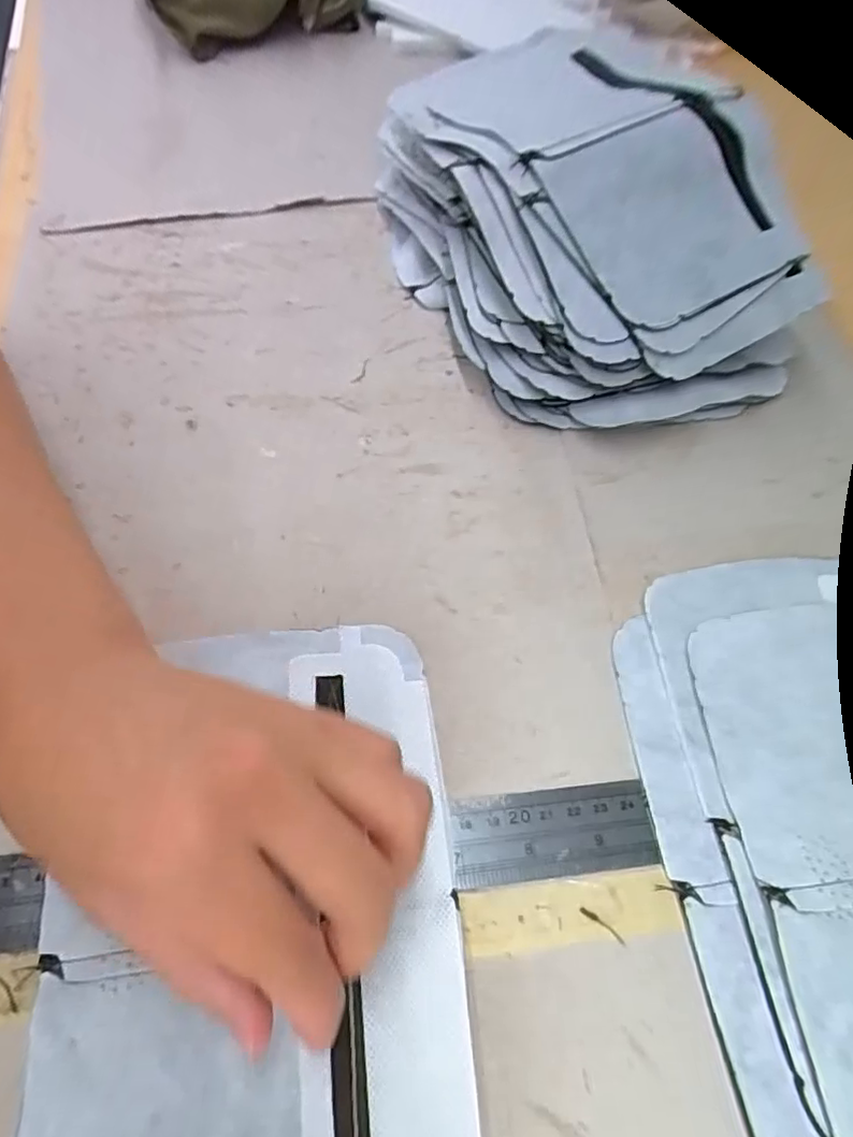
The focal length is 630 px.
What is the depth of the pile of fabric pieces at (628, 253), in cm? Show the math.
Opposite edges: (390, 253), (811, 253)
Physical span ≈ 21.7 cm
Apparent span = 811 − 390 = 421 px
Depth = focal length × physical span / apparent span = 630 × 21.7 / 421 = 32.5 cm
